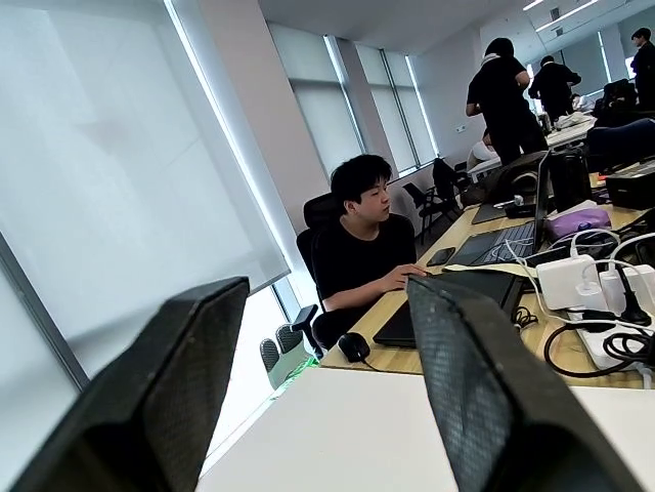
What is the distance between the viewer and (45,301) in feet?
3.674

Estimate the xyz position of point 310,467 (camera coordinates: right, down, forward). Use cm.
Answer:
(-2.2, 28.3, 43.5)

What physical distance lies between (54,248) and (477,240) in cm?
157.1

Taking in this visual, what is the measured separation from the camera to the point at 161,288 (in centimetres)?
143.1

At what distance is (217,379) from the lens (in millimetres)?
79

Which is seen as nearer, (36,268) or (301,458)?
(301,458)

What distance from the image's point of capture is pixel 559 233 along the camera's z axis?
2.757 ft

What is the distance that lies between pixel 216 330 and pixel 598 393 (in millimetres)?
483

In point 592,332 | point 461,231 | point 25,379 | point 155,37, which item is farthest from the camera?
point 155,37

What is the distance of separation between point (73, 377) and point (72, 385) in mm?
28

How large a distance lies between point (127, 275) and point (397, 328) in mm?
1206

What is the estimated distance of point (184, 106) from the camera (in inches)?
66.28

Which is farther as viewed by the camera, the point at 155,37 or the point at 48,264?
the point at 155,37

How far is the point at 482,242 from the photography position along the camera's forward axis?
1085mm

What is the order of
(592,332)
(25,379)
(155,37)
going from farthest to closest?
(155,37)
(25,379)
(592,332)

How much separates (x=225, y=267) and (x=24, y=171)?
0.865 m

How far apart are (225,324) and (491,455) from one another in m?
0.067

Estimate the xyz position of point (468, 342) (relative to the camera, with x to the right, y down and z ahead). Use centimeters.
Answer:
(3.1, 1.7, 6.8)

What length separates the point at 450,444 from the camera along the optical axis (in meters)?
0.077

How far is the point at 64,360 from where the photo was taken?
1.108 meters

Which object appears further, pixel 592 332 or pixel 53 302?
pixel 53 302

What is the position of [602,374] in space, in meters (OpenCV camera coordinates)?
(0.342, 0.137, 0.384)

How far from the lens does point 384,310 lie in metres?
0.871
